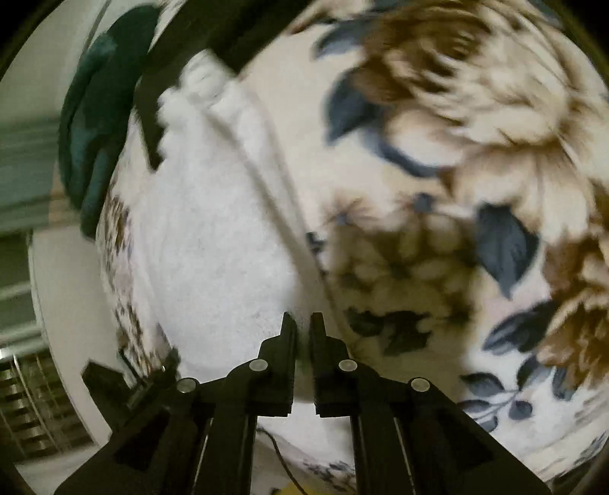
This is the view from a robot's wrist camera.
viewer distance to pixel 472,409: 8 cm
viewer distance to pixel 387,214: 10 cm
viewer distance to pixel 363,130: 10 cm
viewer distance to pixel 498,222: 7 cm
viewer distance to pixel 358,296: 11 cm
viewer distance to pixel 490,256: 7 cm
